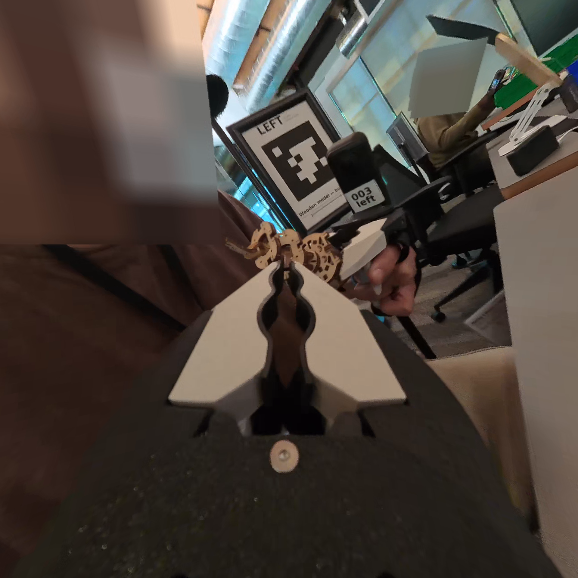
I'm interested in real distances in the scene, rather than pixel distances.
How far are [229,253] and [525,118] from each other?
112.4 centimetres

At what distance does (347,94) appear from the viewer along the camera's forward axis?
449.6 cm

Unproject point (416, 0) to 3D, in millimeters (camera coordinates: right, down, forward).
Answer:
(1827, -4122, 3468)

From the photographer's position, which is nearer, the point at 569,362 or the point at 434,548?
the point at 434,548

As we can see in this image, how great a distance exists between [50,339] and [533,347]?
0.42 meters

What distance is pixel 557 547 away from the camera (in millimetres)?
123

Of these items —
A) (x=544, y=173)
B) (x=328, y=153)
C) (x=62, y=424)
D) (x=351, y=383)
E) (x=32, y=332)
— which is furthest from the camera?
(x=544, y=173)

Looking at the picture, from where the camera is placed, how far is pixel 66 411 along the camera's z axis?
0.19m

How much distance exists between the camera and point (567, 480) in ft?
0.46

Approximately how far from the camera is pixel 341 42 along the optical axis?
3.50m

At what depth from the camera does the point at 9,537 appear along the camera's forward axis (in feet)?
0.49

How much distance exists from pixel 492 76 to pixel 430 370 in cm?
501.5

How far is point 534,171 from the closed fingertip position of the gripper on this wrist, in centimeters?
69.3

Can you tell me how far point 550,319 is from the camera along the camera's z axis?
0.761ft

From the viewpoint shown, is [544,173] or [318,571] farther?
[544,173]

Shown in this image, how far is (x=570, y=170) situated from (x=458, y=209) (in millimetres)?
878

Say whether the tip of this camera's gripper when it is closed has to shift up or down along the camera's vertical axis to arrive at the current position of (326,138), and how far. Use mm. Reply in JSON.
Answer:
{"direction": "up", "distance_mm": 366}

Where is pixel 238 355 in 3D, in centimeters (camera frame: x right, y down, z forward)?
(-1.6, 2.1, 7.7)

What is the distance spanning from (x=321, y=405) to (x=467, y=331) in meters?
1.42

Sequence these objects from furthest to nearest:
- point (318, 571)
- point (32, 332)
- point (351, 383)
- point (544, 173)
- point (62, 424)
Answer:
point (544, 173)
point (32, 332)
point (62, 424)
point (351, 383)
point (318, 571)

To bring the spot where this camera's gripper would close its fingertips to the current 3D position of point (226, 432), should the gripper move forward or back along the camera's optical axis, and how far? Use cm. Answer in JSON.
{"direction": "back", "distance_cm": 9.6}

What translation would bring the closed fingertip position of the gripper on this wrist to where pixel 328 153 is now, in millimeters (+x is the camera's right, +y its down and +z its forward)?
(44, -132, 111)

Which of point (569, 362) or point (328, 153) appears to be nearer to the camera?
point (569, 362)

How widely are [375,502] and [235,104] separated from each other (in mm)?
4164

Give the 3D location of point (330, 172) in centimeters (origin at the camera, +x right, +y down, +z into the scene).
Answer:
(10.3, -29.3, 61.0)

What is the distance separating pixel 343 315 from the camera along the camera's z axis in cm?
9.3

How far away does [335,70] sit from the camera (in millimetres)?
4284
